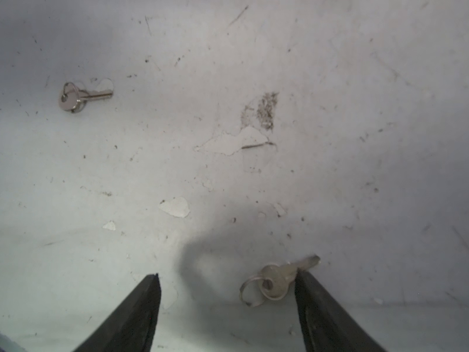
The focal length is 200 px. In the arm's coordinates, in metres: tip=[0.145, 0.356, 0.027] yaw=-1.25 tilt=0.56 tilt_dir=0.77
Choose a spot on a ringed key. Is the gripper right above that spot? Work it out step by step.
Ringed key: pixel (278, 279)
Spot straight below the gripper: (229, 271)
Error right in the image ≈ 0.026 m
Error up in the image ≈ -0.001 m
Image right, in the arm's axes = (cos(yaw), sin(yaw)) = (cos(-1.25), sin(-1.25)) = (0.315, -0.949)
Image up, in the arm's axes = (-sin(yaw), cos(yaw)) = (0.949, 0.315)
Move = error right * image right + error up * image up = 0.026 * (0.315, -0.949) + (-0.001) * (0.949, 0.315) = (0.007, -0.025) m
New position = tip + move = (0.145, 0.356) + (0.007, -0.025) = (0.152, 0.331) m
Distance to move = sqrt(0.007^2 + (-0.025)^2) = 0.026 m
Lined up (within 0.02 m)? 0.026 >= 0.02, so no
